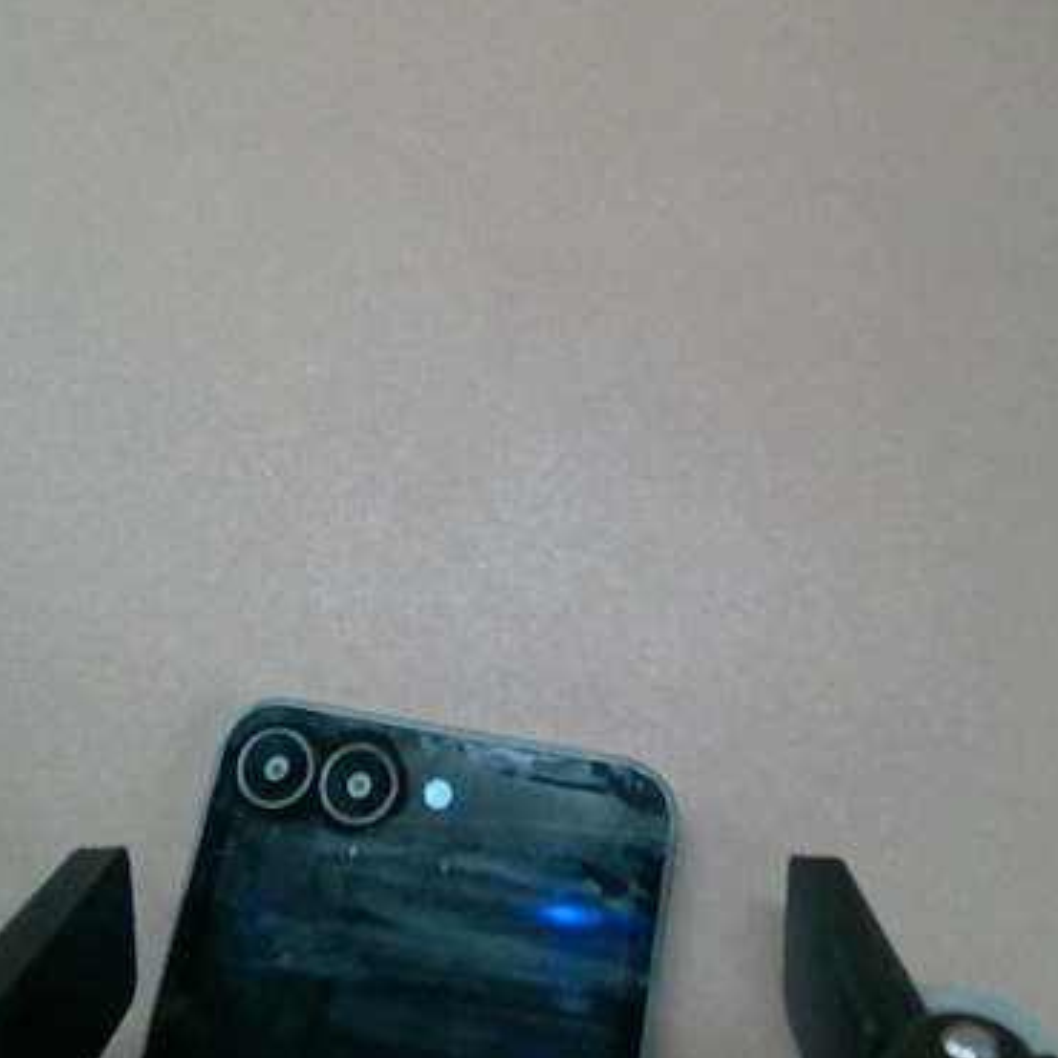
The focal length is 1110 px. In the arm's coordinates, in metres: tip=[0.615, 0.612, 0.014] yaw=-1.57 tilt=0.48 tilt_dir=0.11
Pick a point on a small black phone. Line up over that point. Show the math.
Small black phone: at (397, 964)
Spot straight below the gripper: (473, 884)
Error right in the image ≈ -0.011 m
Error up in the image ≈ -0.011 m
Image right, in the arm's axes = (cos(yaw), sin(yaw)) = (cos(-1.57), sin(-1.57)) = (0.001, -1.000)
Image up, in the arm's axes = (-sin(yaw), cos(yaw)) = (1.000, 0.001)
Move = error right × image right + error up × image up = -0.011 × (0.001, -1.000) + (-0.011) × (1.000, 0.001) = (-0.011, 0.011) m
Goal = tip + move = (0.615, 0.612) + (-0.011, 0.011) = (0.604, 0.623) m
Length of the move = √((-0.011)² + 0.011²) = 0.016 m
Lined up to begin with (within 0.02 m)? 0.016 < 0.02, so yes
